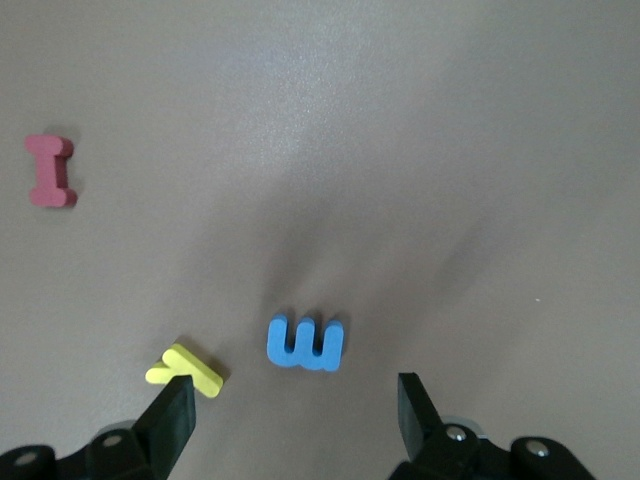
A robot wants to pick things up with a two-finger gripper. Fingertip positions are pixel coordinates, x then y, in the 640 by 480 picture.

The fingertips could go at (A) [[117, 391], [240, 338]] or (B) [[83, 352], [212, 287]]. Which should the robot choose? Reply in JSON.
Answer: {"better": "A", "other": "misses"}

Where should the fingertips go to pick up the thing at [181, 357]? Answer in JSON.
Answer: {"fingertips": [[186, 324], [197, 409]]}

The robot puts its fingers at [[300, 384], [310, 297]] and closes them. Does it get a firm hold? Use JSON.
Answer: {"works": true}

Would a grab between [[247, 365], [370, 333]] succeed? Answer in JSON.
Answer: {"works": true}

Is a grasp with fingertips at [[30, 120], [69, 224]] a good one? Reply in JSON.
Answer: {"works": true}

